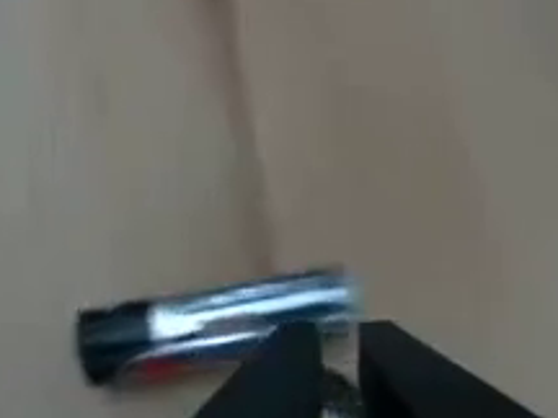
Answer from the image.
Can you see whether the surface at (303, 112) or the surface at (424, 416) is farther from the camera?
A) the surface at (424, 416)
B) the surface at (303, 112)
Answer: B
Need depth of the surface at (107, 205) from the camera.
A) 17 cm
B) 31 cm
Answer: A
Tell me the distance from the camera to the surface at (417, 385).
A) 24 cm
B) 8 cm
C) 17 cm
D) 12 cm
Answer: B
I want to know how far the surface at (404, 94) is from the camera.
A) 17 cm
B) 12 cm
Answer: A
